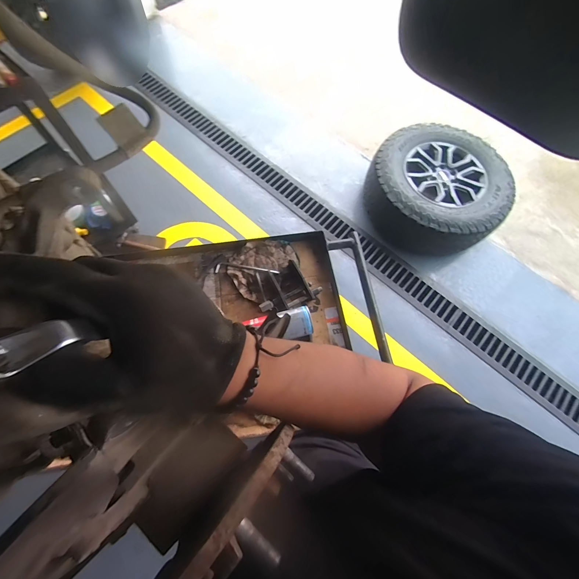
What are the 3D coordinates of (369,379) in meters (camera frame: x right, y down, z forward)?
(0.081, 0.090, 0.290)

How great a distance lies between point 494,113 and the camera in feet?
1.010

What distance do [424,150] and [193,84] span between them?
5.494ft

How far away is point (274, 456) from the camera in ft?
0.711

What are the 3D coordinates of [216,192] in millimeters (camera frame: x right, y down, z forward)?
(-452, -603, 1778)

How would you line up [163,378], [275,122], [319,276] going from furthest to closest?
[275,122] > [319,276] > [163,378]

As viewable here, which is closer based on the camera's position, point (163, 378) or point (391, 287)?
point (163, 378)

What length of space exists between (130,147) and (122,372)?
0.632ft

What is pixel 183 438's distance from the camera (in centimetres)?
22.6

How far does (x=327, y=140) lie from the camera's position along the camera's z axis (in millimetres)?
1996

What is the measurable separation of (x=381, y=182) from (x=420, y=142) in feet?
1.285

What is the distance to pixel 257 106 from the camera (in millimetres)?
1968

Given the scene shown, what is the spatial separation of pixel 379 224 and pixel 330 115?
85.1cm

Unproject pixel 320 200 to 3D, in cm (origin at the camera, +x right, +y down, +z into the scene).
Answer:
(20.1, -57.3, 184.8)

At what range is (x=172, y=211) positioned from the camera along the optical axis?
1753 millimetres

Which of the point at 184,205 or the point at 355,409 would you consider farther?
the point at 184,205

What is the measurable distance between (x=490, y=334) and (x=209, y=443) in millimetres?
1693

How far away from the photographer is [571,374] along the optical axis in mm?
1425

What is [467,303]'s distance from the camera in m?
1.556

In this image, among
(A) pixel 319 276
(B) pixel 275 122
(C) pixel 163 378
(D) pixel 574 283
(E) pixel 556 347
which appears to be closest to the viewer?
(C) pixel 163 378

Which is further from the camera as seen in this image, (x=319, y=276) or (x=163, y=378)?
(x=319, y=276)

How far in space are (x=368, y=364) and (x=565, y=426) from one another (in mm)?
1681

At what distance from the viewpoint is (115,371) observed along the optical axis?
148mm
